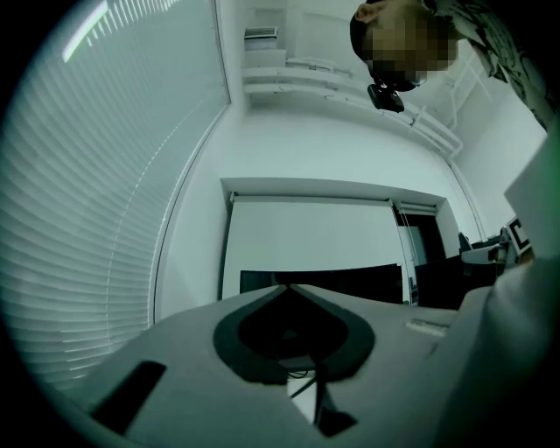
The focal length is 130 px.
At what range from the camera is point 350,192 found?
0.896m

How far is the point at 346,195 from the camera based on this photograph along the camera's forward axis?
0.929m

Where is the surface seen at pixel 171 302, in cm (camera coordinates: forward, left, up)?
(34.7, 39.9, -28.7)

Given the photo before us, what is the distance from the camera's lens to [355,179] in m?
0.813

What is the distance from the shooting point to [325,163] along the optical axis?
0.866 metres

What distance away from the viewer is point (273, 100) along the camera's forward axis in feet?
4.337

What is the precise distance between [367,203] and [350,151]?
1.476 feet

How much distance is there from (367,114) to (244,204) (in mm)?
2001

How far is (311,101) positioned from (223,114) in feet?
4.178

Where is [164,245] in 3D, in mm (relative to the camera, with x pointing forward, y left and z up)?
(364, 404, -79)

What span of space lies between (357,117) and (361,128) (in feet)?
1.090

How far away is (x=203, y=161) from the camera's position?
1.894 feet

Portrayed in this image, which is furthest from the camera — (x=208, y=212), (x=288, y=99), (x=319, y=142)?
(x=288, y=99)

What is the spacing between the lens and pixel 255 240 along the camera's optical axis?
2.563ft

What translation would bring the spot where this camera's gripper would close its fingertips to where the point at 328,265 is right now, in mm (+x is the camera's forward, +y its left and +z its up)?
(622, -263, -200)

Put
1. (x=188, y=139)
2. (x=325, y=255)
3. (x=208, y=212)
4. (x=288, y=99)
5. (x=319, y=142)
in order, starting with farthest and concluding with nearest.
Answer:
1. (x=288, y=99)
2. (x=319, y=142)
3. (x=325, y=255)
4. (x=208, y=212)
5. (x=188, y=139)

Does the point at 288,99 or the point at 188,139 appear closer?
the point at 188,139

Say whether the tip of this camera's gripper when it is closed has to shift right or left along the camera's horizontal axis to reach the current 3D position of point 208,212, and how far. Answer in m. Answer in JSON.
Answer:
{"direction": "left", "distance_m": 0.412}

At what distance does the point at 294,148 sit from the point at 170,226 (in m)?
0.928

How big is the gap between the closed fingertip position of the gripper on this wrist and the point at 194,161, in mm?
667

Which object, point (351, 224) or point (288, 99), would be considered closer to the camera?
point (351, 224)

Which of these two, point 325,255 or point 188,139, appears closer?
point 188,139

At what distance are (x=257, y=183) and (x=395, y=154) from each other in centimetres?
139.9

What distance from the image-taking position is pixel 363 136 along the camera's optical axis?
1.100 m

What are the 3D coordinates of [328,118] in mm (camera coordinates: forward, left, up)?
(1208, -516, 1164)

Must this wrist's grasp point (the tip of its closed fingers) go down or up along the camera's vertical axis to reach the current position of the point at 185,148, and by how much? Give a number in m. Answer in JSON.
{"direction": "up", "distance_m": 0.381}

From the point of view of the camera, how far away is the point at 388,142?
43.91 inches
